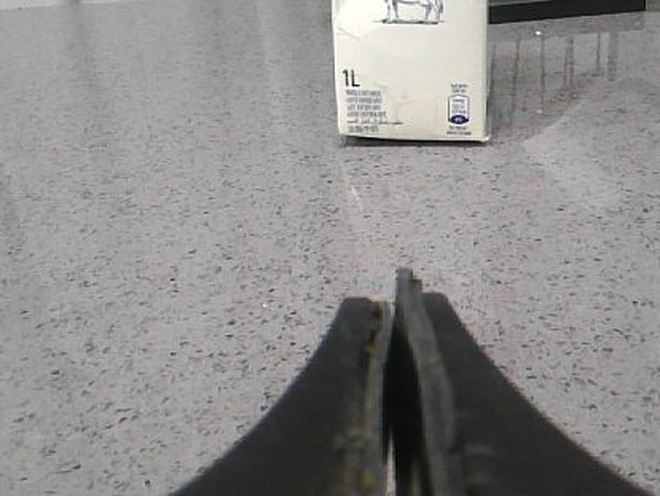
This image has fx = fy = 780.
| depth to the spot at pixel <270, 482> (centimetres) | 7.1 |
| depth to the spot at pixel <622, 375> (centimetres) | 22.6 |
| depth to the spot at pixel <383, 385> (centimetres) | 9.8 |
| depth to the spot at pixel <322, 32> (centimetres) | 59.3 |
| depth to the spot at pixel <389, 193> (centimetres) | 34.2 |
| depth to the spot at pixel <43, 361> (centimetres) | 26.5 |
